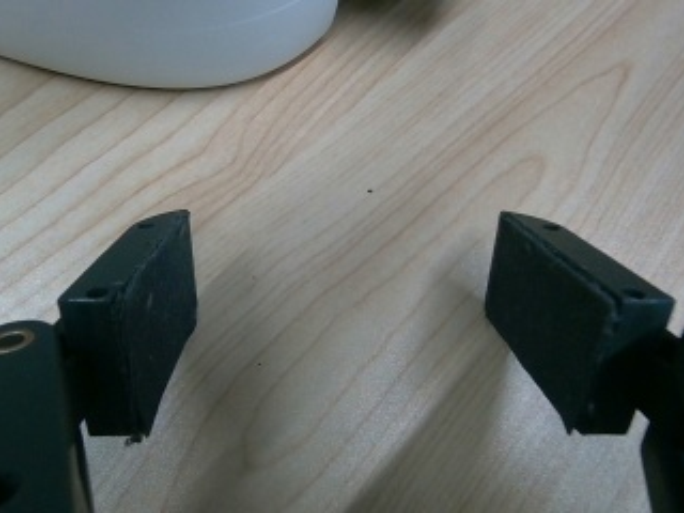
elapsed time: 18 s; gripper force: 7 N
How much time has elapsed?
The elapsed time is 18 s.
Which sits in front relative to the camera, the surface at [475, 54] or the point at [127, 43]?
the point at [127, 43]
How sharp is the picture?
A little soft and grainy.
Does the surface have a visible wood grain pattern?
Yes, it does.
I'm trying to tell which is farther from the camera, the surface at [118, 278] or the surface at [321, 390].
the surface at [321, 390]
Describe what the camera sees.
Two dark gripper fingers reach in from the left and right over a light, wood-grained surface. The space between them is empty apart from a few tiny dark specks. Part of a smooth, whitish rounded object shows at the top left.
